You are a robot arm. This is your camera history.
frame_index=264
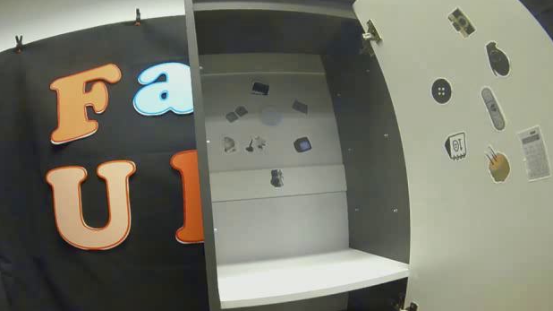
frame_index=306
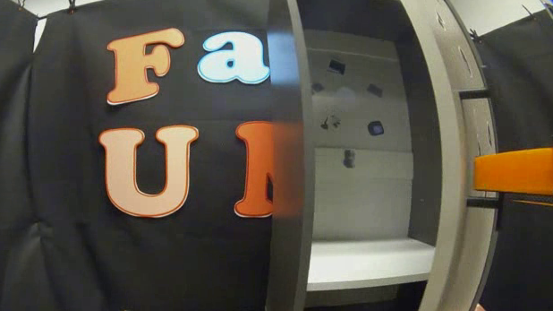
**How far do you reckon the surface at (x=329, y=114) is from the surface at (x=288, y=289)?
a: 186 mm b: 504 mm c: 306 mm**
b

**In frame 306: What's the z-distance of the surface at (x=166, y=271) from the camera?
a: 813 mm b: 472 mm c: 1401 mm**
a

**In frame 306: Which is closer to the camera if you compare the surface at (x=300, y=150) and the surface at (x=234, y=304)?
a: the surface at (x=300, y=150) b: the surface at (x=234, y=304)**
a

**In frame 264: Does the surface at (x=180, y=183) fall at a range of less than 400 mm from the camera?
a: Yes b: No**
b

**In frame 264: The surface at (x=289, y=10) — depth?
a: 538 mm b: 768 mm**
a

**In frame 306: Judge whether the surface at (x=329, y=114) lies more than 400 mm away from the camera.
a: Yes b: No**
a

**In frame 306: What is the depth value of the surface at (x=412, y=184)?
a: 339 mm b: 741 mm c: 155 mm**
b

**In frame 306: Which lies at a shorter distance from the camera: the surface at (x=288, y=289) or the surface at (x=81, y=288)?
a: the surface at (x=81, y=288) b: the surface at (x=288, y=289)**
b

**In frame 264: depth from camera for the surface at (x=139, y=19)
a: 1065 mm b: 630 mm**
a

